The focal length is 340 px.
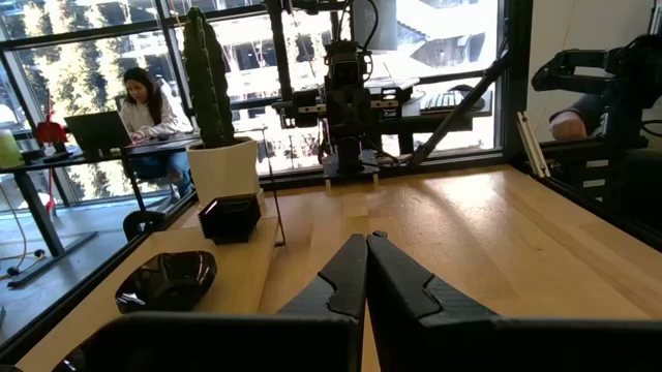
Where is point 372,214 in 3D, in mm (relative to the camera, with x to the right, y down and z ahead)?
(69, 44, 593)

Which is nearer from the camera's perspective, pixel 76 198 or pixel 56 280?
pixel 56 280

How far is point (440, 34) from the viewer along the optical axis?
3.127 metres

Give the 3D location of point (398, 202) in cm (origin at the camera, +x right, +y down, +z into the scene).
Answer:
(12.1, 2.4, 62.9)

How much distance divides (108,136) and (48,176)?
1845 mm

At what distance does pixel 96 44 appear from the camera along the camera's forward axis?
3.079 metres

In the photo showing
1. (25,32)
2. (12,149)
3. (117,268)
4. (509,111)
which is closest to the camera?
(117,268)

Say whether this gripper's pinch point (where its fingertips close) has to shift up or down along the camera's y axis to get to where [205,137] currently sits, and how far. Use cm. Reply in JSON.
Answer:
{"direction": "up", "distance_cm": 11.5}

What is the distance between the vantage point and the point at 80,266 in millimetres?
2320

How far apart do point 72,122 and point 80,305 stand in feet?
6.950

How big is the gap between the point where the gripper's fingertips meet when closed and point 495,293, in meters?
0.312

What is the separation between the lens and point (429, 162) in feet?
2.517

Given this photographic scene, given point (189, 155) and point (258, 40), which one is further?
point (258, 40)

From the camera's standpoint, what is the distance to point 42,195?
8.805 feet

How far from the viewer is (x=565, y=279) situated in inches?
14.37

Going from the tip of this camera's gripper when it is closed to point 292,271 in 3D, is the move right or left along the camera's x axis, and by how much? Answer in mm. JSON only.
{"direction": "left", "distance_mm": 67}

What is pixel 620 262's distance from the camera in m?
0.377

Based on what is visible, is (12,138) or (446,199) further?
(12,138)

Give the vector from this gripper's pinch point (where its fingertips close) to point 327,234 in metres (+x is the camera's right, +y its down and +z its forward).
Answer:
(-0.021, 0.053, 0.433)

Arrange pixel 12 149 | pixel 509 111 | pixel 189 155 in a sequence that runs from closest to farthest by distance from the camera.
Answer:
pixel 189 155, pixel 509 111, pixel 12 149

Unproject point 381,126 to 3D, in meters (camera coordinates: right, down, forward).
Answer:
(0.161, -0.215, 1.144)

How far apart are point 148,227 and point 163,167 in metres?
2.164

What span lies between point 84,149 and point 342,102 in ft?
7.078

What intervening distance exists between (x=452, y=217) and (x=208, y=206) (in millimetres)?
372

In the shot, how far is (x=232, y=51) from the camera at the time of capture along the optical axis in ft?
10.301

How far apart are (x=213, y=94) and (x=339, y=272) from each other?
0.587 metres

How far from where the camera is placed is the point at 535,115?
27.90 inches
